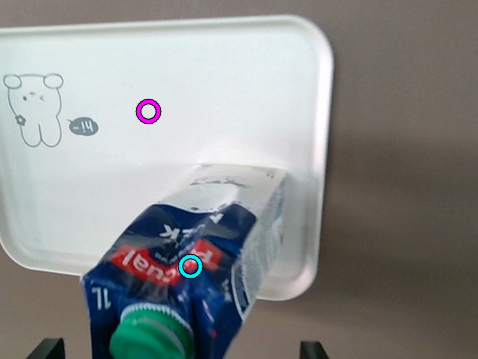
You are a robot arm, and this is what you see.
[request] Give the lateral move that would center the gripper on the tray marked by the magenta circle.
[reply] left 39 mm
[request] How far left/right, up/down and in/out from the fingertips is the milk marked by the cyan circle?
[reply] right 2 mm / up 35 mm / forward 1 mm
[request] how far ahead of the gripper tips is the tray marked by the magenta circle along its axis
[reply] 176 mm
